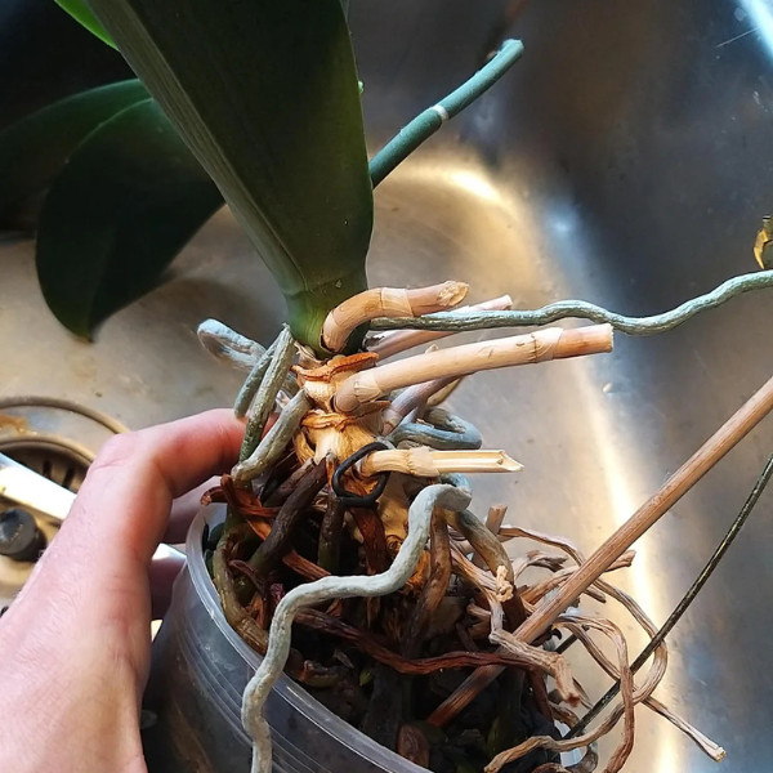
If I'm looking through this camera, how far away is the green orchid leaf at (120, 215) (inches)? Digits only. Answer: 17.6
